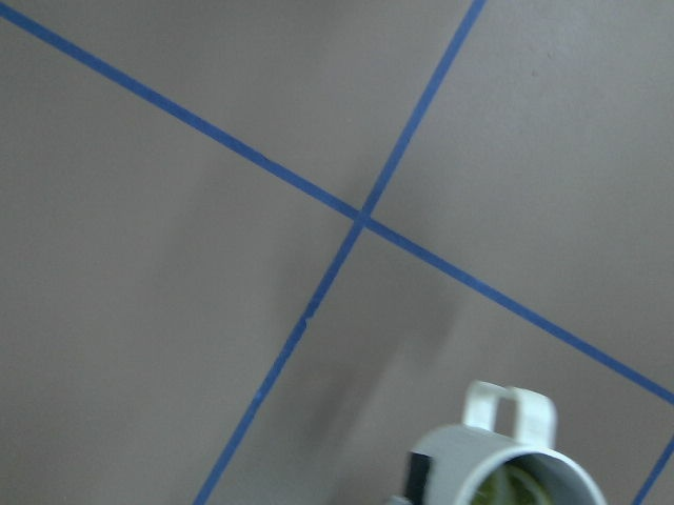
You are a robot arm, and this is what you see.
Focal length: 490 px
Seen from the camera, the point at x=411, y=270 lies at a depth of 45 cm.
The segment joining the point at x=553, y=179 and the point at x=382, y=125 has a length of 17 cm.
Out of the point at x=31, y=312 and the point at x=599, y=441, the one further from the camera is the point at x=599, y=441.
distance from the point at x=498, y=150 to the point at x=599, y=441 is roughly 31 cm
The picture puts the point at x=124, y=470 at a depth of 44 cm.
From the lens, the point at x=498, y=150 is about 44 cm away.
